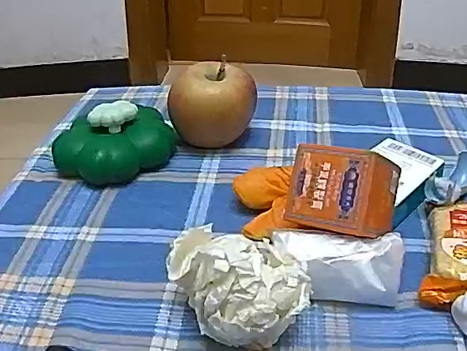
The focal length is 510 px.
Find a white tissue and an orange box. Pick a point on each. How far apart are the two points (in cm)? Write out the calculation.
White tissue: at (249, 290), depth ≈ 21.7 cm
Orange box: at (341, 192), depth ≈ 26.8 cm
Offset in the image plane ≈ 6.1 cm
Depth offset = 26.8 - 21.7 = 5.1 cm
Total distance = sqrt(offset in the image plane^2 + depth offset^2) = sqrt(6.1^2 + 5.1^2) = 8.0 cm
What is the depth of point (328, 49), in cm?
203.0
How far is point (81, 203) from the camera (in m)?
0.33
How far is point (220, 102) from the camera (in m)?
0.37
